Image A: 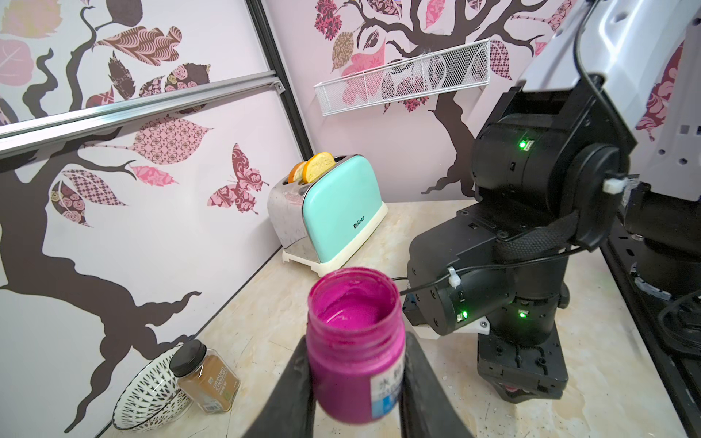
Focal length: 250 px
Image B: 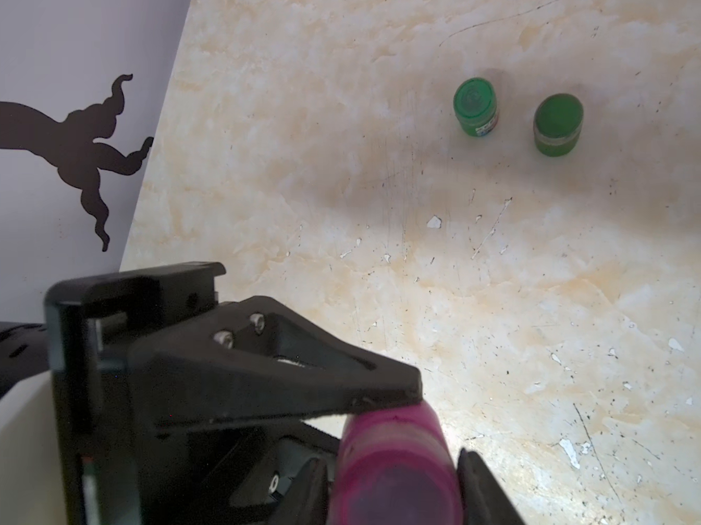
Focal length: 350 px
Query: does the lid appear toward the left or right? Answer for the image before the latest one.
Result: left
